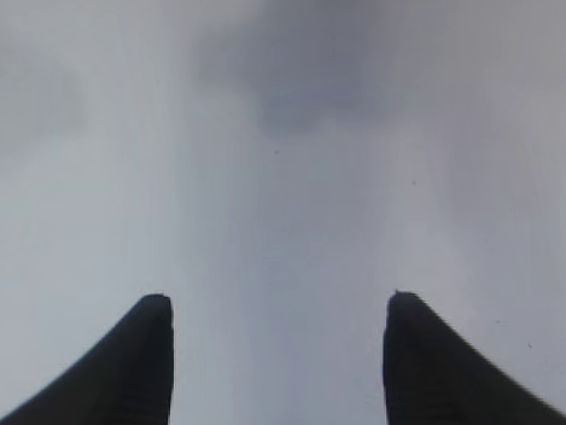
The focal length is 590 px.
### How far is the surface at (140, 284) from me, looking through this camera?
approximately 25.8 centimeters

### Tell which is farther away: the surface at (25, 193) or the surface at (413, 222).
the surface at (413, 222)

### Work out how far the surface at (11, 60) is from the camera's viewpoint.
approximately 23.6 centimeters

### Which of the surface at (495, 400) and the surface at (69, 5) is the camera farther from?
the surface at (69, 5)

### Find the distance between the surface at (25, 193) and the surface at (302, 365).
approximately 14.4 centimeters

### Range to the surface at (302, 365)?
approximately 28.0 centimeters

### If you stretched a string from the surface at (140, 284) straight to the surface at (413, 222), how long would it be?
approximately 12.9 centimeters

